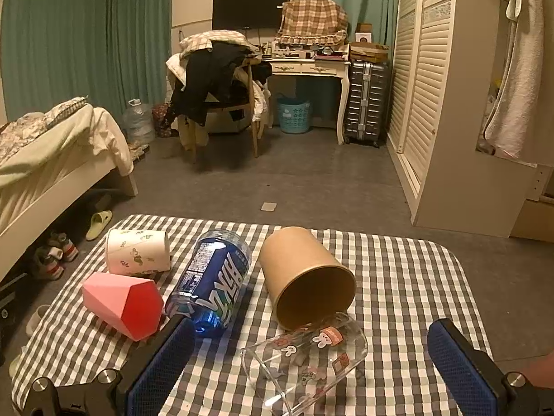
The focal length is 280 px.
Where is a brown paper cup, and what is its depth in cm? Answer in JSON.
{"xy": [308, 285], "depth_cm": 30.8}
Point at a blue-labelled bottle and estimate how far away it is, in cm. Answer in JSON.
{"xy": [205, 293], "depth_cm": 23.7}
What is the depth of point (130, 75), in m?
2.403
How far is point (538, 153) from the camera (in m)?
0.955
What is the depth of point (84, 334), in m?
0.236
